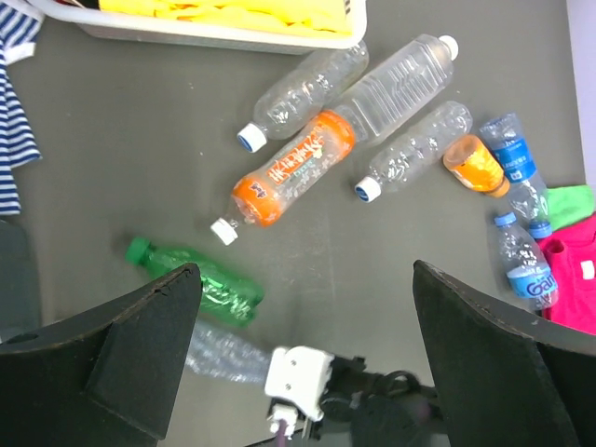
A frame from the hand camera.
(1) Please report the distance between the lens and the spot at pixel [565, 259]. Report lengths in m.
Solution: Roughly 0.632 metres.
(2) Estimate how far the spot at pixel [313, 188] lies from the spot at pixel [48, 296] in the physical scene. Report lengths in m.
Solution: Roughly 0.339 metres.
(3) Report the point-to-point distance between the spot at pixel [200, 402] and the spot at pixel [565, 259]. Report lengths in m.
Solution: Roughly 0.636 metres.
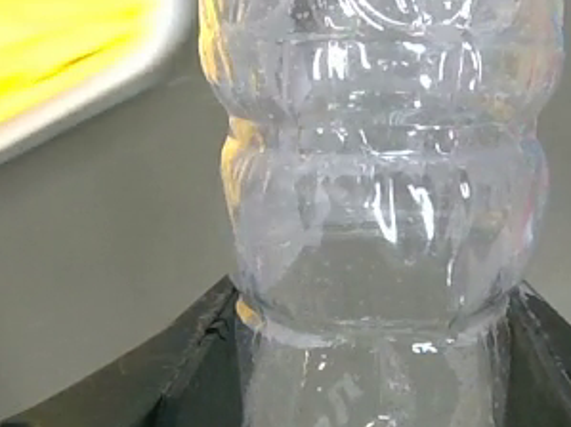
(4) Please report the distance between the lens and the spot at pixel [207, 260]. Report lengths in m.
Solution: Roughly 0.421 metres.
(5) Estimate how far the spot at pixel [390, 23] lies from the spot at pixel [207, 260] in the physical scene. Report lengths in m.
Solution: Roughly 0.315 metres.
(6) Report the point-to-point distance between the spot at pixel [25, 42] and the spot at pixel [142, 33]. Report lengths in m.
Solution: Roughly 0.047 metres.
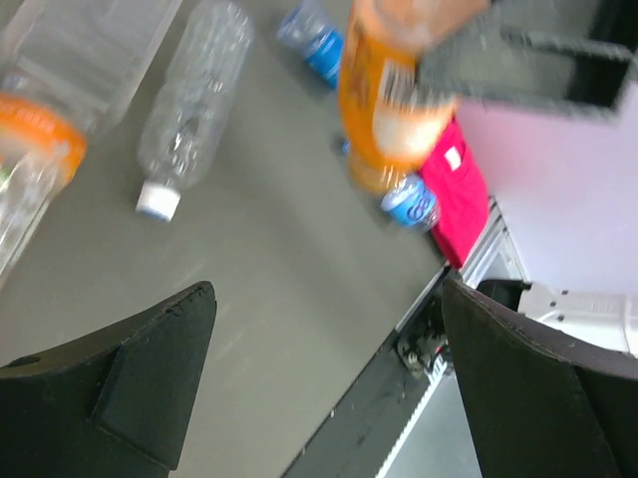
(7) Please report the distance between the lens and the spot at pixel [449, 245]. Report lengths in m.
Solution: Roughly 0.613 metres.
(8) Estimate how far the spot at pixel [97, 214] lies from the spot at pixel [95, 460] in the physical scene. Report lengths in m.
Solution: Roughly 0.297 metres.
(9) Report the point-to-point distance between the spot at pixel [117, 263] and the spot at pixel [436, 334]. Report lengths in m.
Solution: Roughly 0.443 metres.
